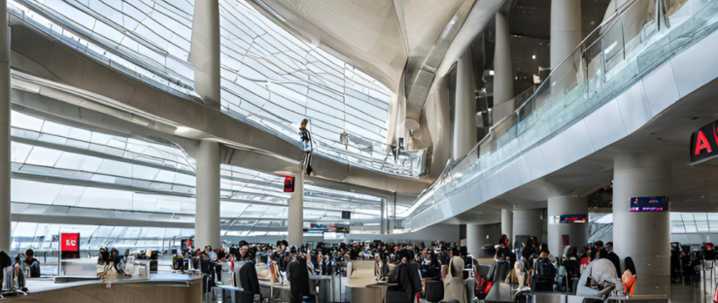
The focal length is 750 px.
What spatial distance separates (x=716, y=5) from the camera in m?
9.22

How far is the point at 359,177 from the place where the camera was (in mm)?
48694

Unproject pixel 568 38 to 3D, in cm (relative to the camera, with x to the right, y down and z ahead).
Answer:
(666, -359, 2374)

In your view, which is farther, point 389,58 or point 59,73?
point 389,58

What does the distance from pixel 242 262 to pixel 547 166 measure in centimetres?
785

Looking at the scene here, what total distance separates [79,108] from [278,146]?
10926 mm

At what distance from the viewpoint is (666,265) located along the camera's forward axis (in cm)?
1606

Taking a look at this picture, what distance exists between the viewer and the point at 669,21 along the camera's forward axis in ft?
35.5

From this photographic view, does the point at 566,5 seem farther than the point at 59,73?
Yes

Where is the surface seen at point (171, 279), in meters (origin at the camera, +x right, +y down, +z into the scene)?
(-2.38, 1.62, 9.45)

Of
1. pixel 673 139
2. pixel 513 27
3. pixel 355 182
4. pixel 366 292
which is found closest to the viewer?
pixel 673 139

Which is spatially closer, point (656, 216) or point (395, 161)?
point (656, 216)

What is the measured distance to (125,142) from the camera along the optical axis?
3263 cm

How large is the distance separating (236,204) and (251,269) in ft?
114

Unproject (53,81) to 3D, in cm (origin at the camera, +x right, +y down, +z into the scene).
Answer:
(-733, -169, 1786)

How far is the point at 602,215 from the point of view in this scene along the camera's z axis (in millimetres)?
46611

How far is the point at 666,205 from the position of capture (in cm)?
1586

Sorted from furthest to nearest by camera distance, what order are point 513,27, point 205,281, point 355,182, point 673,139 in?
point 355,182
point 513,27
point 205,281
point 673,139

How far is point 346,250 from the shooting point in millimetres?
32851

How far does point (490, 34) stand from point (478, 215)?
1018 cm

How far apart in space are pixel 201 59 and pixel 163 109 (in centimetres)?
572

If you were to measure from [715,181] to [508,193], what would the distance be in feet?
19.9

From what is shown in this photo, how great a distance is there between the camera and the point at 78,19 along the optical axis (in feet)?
83.4
